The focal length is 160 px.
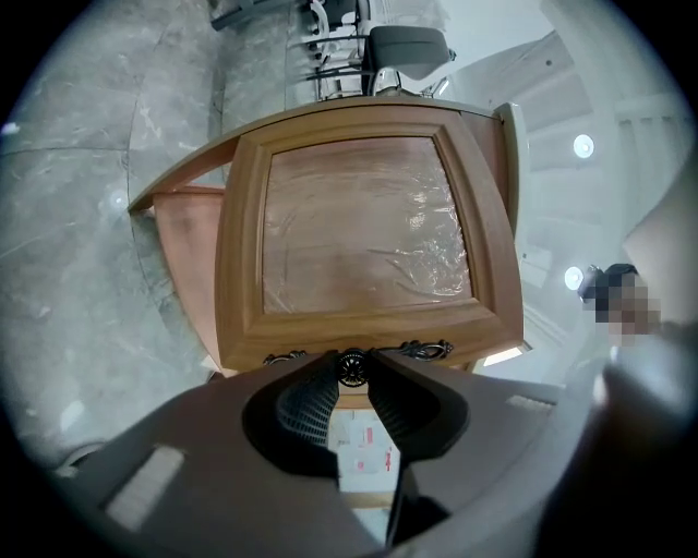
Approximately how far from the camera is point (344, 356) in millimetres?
100

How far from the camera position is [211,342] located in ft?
1.268

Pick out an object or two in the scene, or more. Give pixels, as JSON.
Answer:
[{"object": "panelled door", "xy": [359, 235]}]

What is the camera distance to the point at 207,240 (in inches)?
13.52

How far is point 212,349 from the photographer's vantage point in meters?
0.388

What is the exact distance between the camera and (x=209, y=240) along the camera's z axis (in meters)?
0.349

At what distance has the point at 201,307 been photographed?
0.359m
